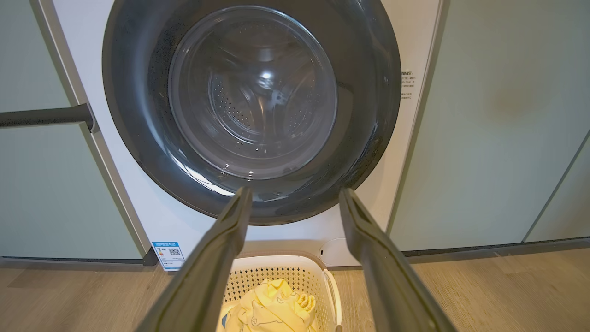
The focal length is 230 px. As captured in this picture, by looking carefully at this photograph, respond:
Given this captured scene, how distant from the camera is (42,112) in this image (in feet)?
1.319

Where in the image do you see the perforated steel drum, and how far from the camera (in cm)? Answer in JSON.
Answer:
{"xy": [239, 115], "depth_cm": 42.3}

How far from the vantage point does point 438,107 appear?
0.408 metres

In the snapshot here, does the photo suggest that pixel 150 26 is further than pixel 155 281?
No

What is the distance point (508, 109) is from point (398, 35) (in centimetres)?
27.4

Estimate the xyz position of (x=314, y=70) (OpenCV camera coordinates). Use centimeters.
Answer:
(3.4, -15.0, 37.0)

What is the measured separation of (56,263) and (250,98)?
889 millimetres

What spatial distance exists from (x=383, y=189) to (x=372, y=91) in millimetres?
230

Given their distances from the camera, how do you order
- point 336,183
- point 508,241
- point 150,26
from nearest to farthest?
point 150,26, point 336,183, point 508,241

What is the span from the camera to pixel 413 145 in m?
0.446

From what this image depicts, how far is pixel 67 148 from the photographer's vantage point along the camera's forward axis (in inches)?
17.10

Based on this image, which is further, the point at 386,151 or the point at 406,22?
the point at 386,151

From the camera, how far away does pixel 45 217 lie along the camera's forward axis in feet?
1.718

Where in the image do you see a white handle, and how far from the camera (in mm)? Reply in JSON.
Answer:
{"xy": [332, 294], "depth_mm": 429}

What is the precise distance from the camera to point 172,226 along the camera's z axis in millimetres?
541

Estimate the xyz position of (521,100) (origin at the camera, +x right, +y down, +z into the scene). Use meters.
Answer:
(0.433, -0.119, 0.408)

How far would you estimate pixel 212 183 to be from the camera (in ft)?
1.495

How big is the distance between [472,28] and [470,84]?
9.1cm

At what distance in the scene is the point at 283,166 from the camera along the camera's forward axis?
18.28 inches
